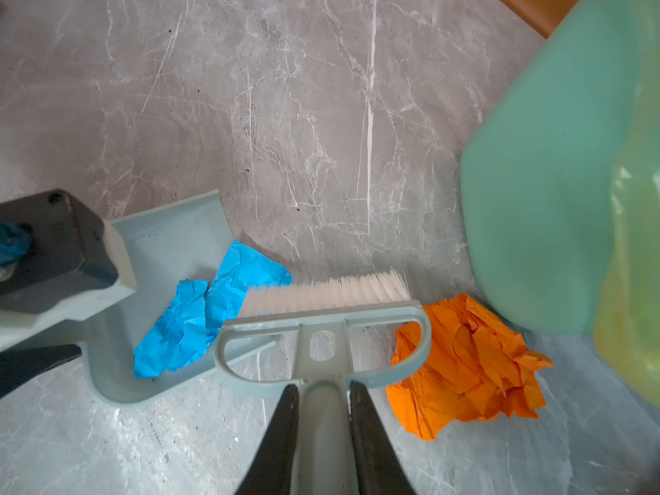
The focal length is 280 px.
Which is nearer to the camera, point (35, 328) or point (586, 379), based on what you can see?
point (35, 328)

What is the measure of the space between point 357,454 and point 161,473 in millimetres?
210

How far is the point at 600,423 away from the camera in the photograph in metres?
0.236

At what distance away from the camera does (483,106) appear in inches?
11.75

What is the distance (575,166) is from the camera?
14.3 cm

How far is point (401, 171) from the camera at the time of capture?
270mm

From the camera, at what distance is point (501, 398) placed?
0.218 meters

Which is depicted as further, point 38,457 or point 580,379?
point 580,379

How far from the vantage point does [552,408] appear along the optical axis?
234 mm

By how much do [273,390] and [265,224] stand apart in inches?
6.23

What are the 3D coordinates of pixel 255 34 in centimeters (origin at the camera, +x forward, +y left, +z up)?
(29.0, 8.1, 21.4)

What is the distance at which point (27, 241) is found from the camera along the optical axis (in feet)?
0.284

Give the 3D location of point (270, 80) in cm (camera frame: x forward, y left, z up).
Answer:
(27.9, 6.1, 16.1)

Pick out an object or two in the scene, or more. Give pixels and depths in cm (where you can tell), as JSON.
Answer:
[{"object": "orange scrap", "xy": [469, 364], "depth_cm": 22.0}, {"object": "table", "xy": [238, 107], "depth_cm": 26.8}, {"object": "brush", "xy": [324, 317]}]

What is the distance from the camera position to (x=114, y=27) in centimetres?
27.5

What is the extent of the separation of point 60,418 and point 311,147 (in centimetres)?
27.7

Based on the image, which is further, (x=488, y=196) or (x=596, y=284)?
(x=488, y=196)

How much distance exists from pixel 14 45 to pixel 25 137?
0.102 m
